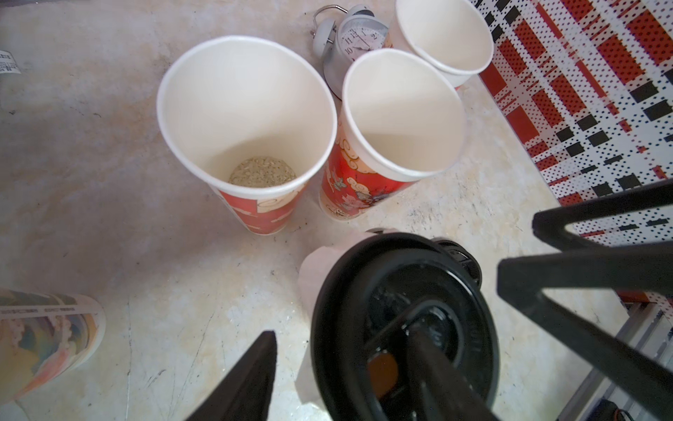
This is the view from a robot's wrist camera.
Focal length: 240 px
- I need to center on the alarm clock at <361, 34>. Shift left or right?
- For the alarm clock at <361, 34>, it's right.
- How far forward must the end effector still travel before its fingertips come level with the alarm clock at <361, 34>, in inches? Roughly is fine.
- Roughly 13in.
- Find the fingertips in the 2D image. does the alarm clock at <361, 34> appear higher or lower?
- In the 2D image, the alarm clock at <361, 34> appears higher than the fingertips.
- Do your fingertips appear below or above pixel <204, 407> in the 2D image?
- The fingertips appear above pixel <204, 407> in the 2D image.
